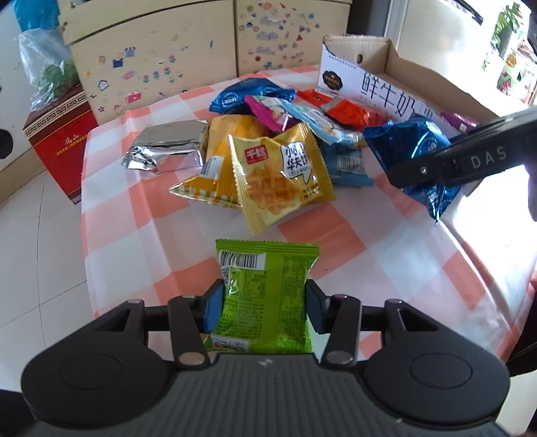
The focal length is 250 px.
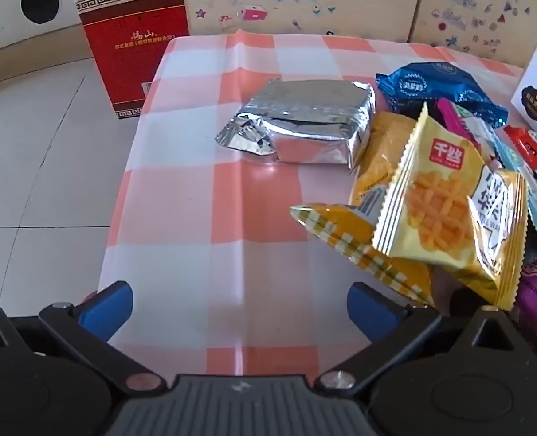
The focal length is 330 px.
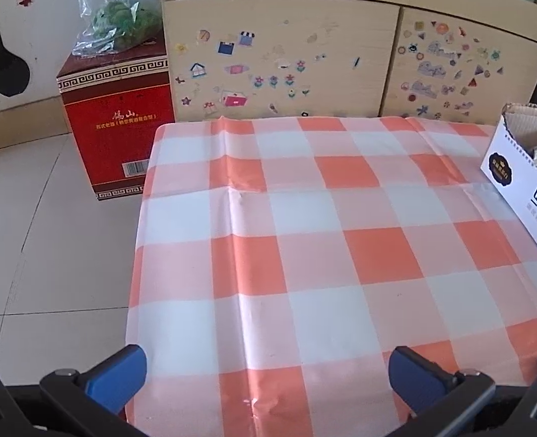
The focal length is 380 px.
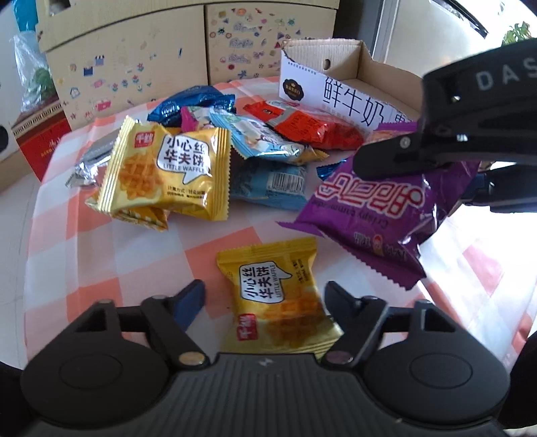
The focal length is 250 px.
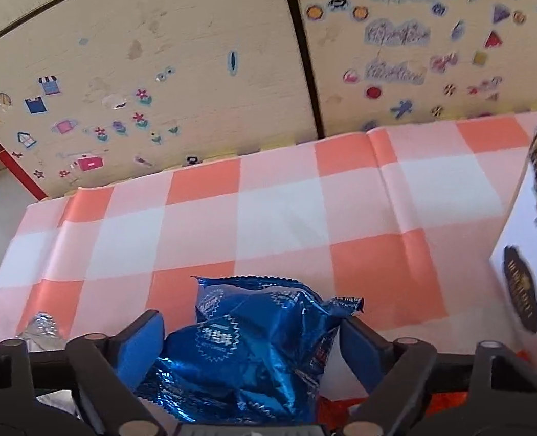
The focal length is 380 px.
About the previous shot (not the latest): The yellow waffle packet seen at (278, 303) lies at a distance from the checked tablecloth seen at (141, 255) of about 107 millimetres.
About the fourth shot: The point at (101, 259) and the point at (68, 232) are 58 millimetres apart.
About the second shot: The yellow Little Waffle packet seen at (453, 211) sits 117 millimetres from the camera.
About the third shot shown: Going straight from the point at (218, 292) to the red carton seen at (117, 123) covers 485 millimetres.
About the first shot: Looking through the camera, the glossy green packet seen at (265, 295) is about 138 millimetres away.
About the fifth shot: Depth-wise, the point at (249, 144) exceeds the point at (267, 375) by 174 millimetres.
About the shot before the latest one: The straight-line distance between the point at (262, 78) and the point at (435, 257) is 409 millimetres.
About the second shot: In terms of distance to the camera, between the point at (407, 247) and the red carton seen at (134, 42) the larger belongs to the red carton seen at (134, 42).
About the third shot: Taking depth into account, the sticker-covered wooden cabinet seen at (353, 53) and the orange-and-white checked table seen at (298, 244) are 260 millimetres apart.
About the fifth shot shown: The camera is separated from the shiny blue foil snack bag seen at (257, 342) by 115 millimetres.
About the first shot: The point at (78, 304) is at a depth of 423 millimetres.
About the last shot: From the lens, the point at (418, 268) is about 187 millimetres away.
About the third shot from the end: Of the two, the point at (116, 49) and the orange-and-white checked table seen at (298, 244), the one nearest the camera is the orange-and-white checked table seen at (298, 244).
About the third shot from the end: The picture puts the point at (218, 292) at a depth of 261 millimetres.
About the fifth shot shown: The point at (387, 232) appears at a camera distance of 206 millimetres.
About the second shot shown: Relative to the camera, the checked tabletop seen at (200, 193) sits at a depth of 192 millimetres.
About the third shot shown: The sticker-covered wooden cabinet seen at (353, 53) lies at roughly 411 millimetres from the camera.
